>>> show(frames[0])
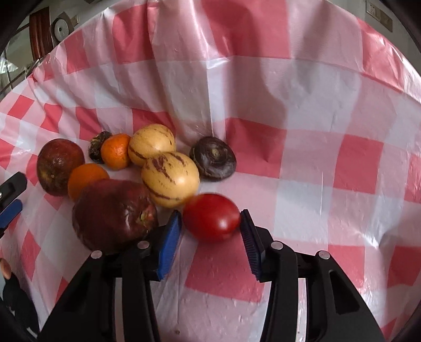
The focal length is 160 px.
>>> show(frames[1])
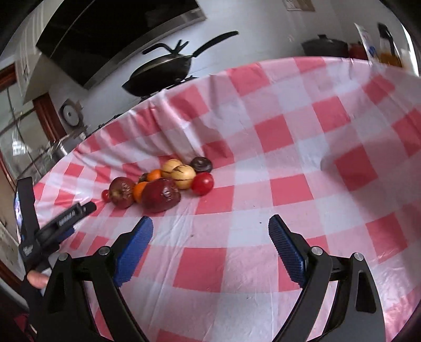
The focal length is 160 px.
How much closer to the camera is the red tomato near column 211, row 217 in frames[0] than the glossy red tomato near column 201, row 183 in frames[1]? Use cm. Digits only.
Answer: 15.2
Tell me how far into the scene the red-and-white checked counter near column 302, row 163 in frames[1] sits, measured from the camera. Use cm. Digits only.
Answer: 22.9
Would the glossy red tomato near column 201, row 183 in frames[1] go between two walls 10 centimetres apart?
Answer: Yep
